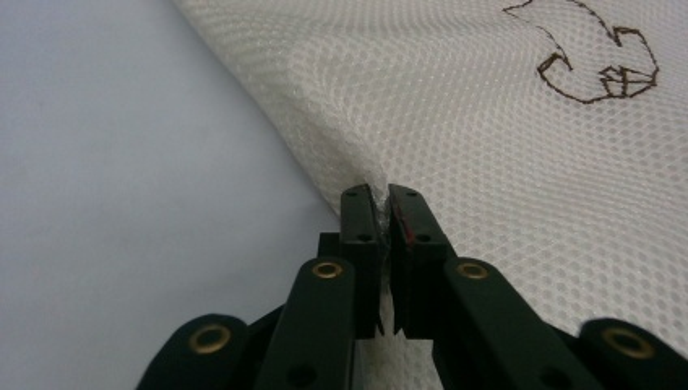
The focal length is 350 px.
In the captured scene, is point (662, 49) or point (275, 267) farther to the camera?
point (662, 49)

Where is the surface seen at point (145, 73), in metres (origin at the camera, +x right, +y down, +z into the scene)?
(-0.080, -0.049, 0.140)

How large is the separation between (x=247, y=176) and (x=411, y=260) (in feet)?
0.244

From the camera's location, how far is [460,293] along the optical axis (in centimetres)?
6.5

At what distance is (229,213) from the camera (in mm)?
120

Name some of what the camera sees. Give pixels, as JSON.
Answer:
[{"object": "mesh", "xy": [382, 184]}]

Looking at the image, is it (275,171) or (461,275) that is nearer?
(461,275)

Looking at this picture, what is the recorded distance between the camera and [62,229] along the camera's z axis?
4.39 inches

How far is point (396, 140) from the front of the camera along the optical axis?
0.138m

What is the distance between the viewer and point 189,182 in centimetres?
12.2

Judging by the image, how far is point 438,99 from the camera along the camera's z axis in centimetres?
15.3

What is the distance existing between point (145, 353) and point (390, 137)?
4.23 inches

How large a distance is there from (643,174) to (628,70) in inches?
2.38

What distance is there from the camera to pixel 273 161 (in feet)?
0.390

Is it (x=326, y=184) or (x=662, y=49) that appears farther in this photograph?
(x=662, y=49)

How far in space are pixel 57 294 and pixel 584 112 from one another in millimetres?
225

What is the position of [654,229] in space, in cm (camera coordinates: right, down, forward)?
(11.7, 1.3, 13.1)

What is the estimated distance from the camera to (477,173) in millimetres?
143
